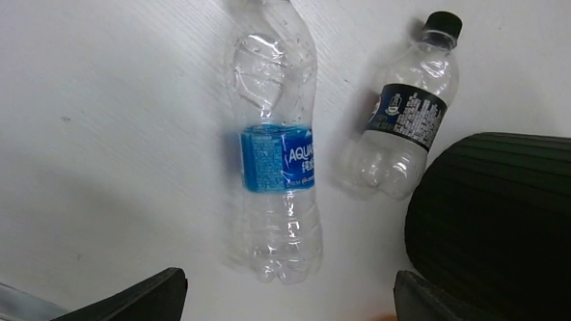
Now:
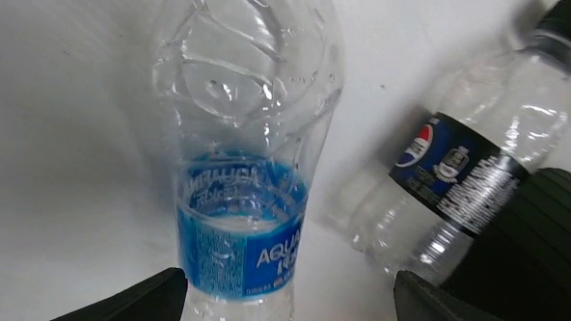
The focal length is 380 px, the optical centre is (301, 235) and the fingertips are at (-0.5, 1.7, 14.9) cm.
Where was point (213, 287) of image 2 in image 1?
[266, 185]
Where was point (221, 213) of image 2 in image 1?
[265, 128]
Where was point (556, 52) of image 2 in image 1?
[437, 40]
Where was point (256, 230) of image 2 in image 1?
[285, 133]
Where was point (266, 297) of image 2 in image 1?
[299, 193]
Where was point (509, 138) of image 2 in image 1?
[424, 82]
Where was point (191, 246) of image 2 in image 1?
[251, 157]
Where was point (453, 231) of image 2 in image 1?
[408, 144]
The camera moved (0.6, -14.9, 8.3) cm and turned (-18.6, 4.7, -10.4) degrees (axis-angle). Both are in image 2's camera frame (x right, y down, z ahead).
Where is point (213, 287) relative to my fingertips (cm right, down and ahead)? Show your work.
In image 1: (266, 185)
Lens distortion: small
Corrected for the turn = (266, 185) rotated by (18.6, -4.7, 10.4) degrees = (252, 39)
Parallax in y = 39 - 287 = -248 px
Pixels from centre = 39 - 235 = -196 px
Depth = (focal length * move down - pixels from centre * move ahead) / parallax = (380 * (-14.9) - (-196) * 8.3) / (-248) = (-5662 - (-1626.8)) / (-248) = -4035.2 / (-248) = 16.3 cm
Right of the camera = (x - centre x) * depth / focal length = (213 - 301) * 16.3 / 380 = -3.8 cm
Down from the camera = (y - centre y) * depth / focal length = (287 - 235) * 16.3 / 380 = 2.2 cm
Offset = (right, down, depth) - fingertips = (-3.8, 2.2, 16.3) - (-0.5, 1.7, 14.9) = (-3.3, 0.5, 1.4) cm
Would closing now pinch that exact spot? maybe
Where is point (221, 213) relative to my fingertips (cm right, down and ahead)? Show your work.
In image 1: (265, 128)
Lens distortion: small
Corrected for the turn = (265, 128) rotated by (18.6, -4.7, 10.4) degrees = (261, -35)
Parallax in y = -35 - 213 = -248 px
Pixels from centre = -35 - 235 = -270 px
Depth = (focal length * move down - pixels from centre * move ahead) / parallax = (380 * (-14.9) - (-270) * 8.3) / (-248) = (-5662 - (-2241)) / (-248) = -3421 / (-248) = 13.8 cm
Right of the camera = (x - centre x) * depth / focal length = (221 - 301) * 13.8 / 380 = -2.9 cm
Down from the camera = (y - centre y) * depth / focal length = (213 - 235) * 13.8 / 380 = -0.8 cm
Offset = (right, down, depth) - fingertips = (-2.9, -0.8, 13.8) - (-0.5, 1.7, 14.9) = (-2.4, -2.5, -1.1) cm
Would closing now pinch that exact spot? no
